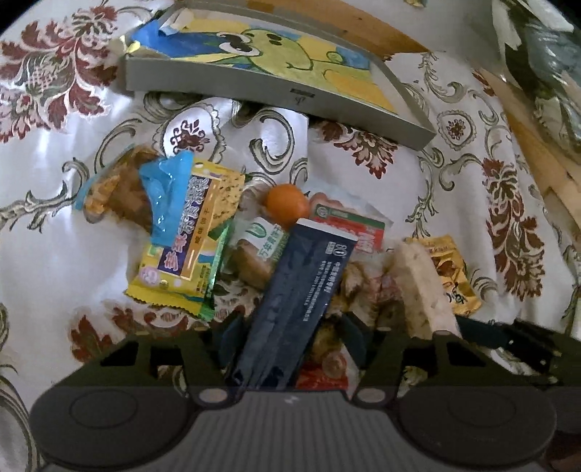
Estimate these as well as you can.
The surface at <92, 229> sits 15 centimeters from the camera.
Looking through the camera, the surface at <90, 271> is about 14 centimeters away.
In terms of distance to the camera, between the surface at <185, 178> and the surface at <483, 81> the larger belongs to the surface at <483, 81>.
